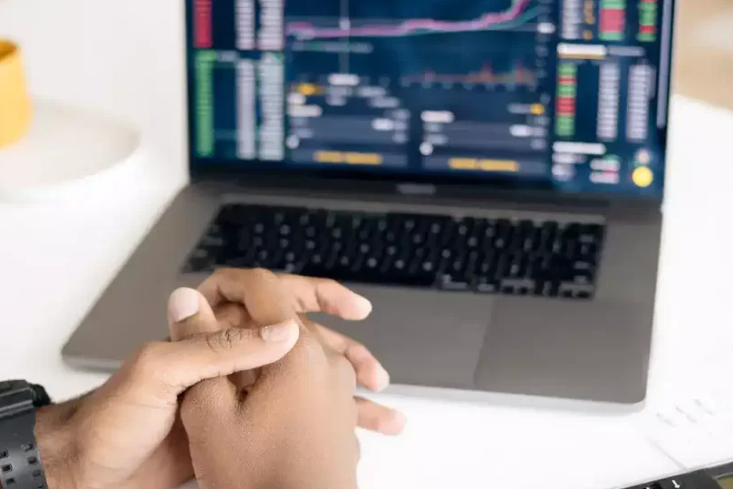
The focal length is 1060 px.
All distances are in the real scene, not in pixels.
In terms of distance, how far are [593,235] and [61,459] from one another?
55 cm

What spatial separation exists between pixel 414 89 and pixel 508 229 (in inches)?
7.2

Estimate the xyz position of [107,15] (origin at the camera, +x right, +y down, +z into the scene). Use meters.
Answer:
(-0.38, -0.34, 1.56)

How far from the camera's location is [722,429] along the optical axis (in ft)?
2.70

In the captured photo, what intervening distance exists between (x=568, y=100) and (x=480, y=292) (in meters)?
0.25

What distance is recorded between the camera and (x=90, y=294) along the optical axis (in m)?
1.01

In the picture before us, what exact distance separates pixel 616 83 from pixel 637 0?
83mm

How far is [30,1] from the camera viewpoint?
162 cm

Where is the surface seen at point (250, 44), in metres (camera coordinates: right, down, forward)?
(-0.12, -0.21, 1.13)

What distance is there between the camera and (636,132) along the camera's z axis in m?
1.08

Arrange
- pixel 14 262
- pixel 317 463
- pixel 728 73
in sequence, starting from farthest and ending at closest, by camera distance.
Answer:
pixel 728 73
pixel 14 262
pixel 317 463

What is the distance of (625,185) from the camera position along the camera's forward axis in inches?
43.2

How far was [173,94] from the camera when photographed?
4.52 ft

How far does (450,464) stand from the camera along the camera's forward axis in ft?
2.63

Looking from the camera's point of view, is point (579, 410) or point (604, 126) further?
point (604, 126)

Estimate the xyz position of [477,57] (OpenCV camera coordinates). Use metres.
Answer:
(0.11, -0.19, 1.09)

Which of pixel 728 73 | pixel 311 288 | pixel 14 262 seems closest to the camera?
pixel 311 288

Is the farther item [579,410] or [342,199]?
[342,199]

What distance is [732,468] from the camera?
760mm

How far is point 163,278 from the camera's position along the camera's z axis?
1.01m

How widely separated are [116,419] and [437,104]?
0.51 m

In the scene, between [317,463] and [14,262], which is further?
[14,262]

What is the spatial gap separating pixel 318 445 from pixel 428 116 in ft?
1.53
